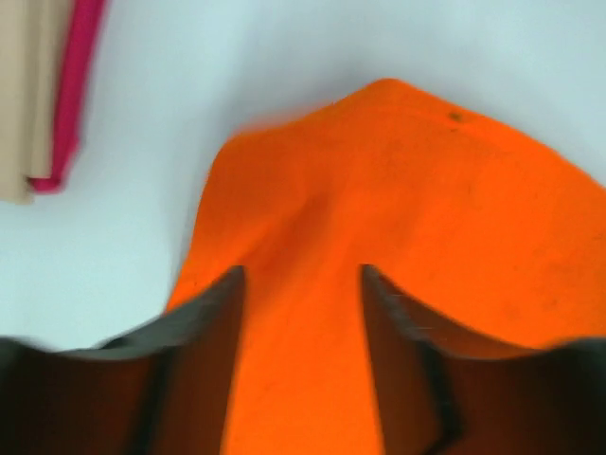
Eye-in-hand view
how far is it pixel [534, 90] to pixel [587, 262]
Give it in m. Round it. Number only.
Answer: 0.12
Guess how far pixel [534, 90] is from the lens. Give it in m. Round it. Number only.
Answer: 0.24
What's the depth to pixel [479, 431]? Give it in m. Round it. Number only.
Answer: 0.06
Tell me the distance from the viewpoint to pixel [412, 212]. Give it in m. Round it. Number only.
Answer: 0.23
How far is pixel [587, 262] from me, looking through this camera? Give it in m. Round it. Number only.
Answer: 0.24
